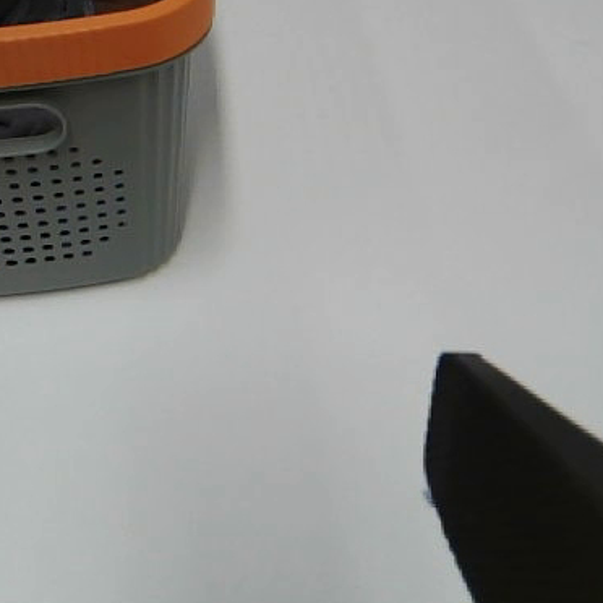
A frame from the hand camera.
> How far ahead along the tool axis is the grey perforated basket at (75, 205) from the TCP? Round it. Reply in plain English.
Still 11 inches.
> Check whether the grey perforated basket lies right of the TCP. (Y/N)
N
